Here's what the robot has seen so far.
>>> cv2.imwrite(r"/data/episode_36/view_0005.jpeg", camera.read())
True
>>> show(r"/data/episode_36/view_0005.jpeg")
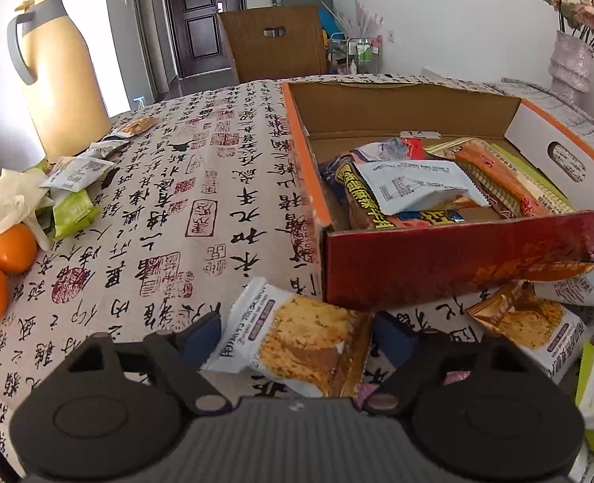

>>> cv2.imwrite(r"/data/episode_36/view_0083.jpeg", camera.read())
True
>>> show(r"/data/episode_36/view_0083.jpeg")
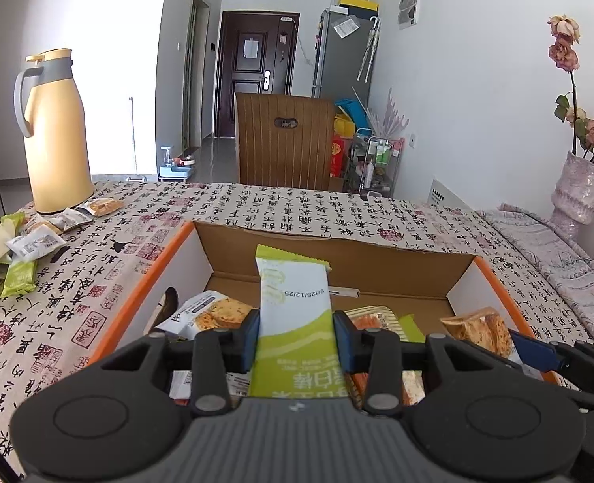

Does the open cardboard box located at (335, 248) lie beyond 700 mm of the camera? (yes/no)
No
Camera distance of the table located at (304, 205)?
534 mm
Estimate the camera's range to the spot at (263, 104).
996 mm
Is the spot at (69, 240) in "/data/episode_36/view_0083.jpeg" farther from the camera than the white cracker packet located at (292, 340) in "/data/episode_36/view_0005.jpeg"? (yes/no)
Yes
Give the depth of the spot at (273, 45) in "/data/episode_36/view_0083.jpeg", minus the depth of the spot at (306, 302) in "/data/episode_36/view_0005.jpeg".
3608 mm
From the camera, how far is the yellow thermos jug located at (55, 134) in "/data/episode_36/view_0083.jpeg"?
362 mm
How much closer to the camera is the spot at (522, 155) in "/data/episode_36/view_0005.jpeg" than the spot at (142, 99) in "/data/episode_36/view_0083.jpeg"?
1829 mm
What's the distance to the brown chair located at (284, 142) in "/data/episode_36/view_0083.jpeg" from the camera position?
1057 mm
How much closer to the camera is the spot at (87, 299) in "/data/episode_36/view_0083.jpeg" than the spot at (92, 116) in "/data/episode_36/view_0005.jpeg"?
107 mm
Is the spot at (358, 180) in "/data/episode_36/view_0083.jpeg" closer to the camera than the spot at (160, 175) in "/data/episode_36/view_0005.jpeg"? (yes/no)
No
